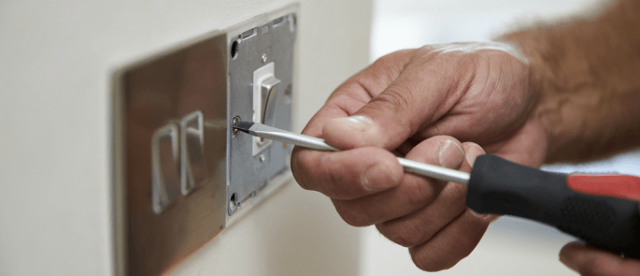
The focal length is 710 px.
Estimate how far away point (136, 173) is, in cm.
24.4
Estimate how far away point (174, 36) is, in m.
0.26
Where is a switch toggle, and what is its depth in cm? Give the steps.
Pixel: (264, 101)
Edge pixels: (259, 152), (269, 63)
Size in the image = sqrt((269 - 259)^2 + (152 - 63)^2) = 90 px
Physical size ≈ 4.1 cm
Distance = focal length * physical size / size in the image = 710 * 4.1 / 90 = 32.3 cm
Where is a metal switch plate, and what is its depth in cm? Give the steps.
Pixel: (266, 107)
Edge pixels: (249, 208), (268, 17)
Size in the image = sqrt((268 - 249)^2 + (208 - 17)^2) = 192 px
Physical size ≈ 8.6 cm
Distance = focal length * physical size / size in the image = 710 * 8.6 / 192 = 31.8 cm
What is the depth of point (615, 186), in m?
0.27
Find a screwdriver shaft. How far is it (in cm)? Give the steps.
Pixel: (327, 147)
Edge pixels: (234, 124), (467, 179)
Size in the image = sqrt((467 - 234)^2 + (179 - 124)^2) = 239 px
Physical size ≈ 10.1 cm
Distance = focal length * physical size / size in the image = 710 * 10.1 / 239 = 30.0 cm
